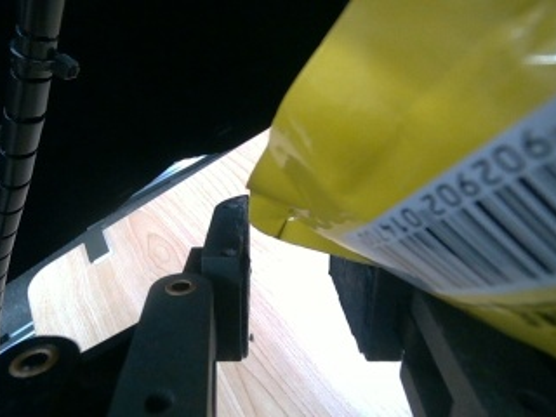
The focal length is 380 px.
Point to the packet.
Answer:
(450, 131)

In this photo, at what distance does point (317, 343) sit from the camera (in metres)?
0.257

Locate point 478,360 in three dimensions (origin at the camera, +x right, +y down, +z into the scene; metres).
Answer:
(0.029, 0.022, 0.056)

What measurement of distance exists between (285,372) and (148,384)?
0.702ft

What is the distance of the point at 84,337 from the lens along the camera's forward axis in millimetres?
300

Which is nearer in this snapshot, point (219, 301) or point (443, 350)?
point (443, 350)

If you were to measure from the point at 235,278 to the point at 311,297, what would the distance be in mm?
211

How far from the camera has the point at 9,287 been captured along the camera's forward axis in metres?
1.240

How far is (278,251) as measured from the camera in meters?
0.318

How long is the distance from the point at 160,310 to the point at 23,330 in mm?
1354

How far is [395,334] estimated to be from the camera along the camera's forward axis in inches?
3.22

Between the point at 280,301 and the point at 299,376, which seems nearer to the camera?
the point at 299,376

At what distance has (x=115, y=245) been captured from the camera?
365mm

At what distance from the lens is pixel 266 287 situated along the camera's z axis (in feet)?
0.971

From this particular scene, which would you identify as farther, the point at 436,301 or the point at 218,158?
the point at 218,158

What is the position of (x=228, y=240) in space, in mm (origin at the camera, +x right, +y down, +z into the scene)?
(-11, 7, 86)

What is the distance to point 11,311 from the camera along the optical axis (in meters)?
1.179

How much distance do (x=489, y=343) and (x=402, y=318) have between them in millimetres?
21
